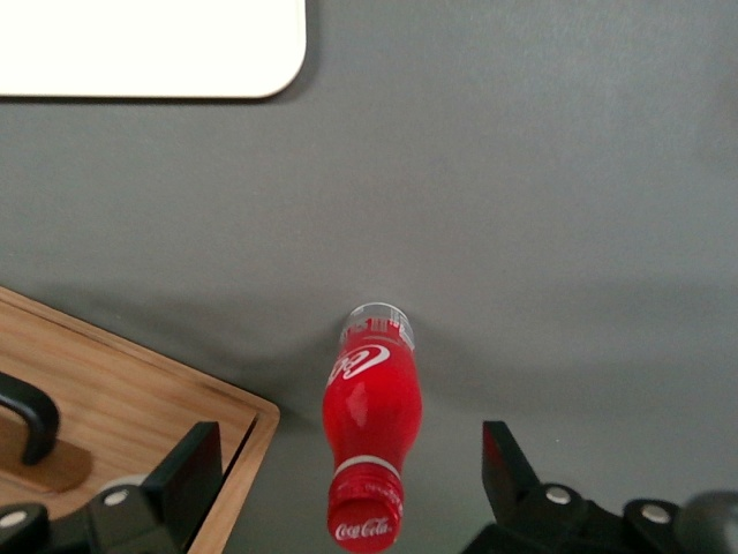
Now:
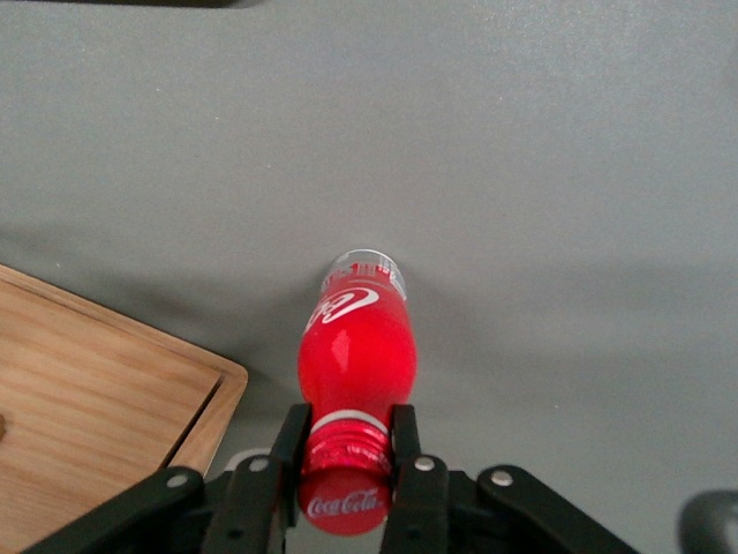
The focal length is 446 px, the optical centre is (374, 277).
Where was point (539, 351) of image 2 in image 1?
[539, 390]
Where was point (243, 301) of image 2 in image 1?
[276, 347]
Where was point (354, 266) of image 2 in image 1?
[369, 321]
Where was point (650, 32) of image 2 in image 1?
[626, 116]
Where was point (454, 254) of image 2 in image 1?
[461, 305]
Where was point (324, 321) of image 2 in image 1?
[345, 377]
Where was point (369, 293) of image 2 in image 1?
[382, 351]
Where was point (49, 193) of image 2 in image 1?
[113, 256]
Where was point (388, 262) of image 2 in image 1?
[398, 315]
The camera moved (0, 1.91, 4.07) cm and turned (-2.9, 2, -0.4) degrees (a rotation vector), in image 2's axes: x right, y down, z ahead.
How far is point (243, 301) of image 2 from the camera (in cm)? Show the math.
Same point in image 1: (276, 347)
Lens distortion: small
With the camera's turn undone = (276, 347) rotated by (2.9, -2, 0.4) degrees = (260, 324)
Shift in y = 324 - 301 = 23 px
Pixels from centre = 324 - 277 = 47 px
Depth = (focal length * move down - pixels from centre * move ahead) / shift = (446 * 1.91 - 47 * 4.07) / 23 = (851.86 - 191.29) / 23 = 660.57 / 23 = 28.7 cm
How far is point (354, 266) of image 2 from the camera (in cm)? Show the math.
Same point in image 1: (369, 321)
Lens distortion: small
With the camera's turn undone = (369, 321) rotated by (2.9, -2, 0.4) degrees = (353, 298)
Shift in y = 298 - 266 = 32 px
Pixels from centre = 298 - 277 = 21 px
Depth = (focal length * move down - pixels from centre * move ahead) / shift = (446 * 1.91 - 21 * 4.07) / 32 = (851.86 - 85.47) / 32 = 766.39 / 32 = 23.9 cm
